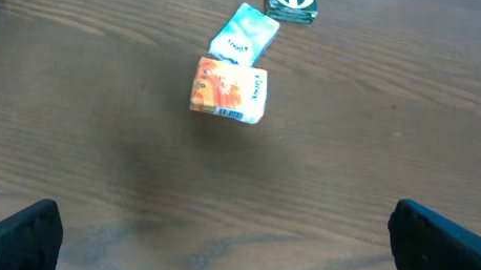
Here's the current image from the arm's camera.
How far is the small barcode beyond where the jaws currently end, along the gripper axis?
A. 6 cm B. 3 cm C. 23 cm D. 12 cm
C

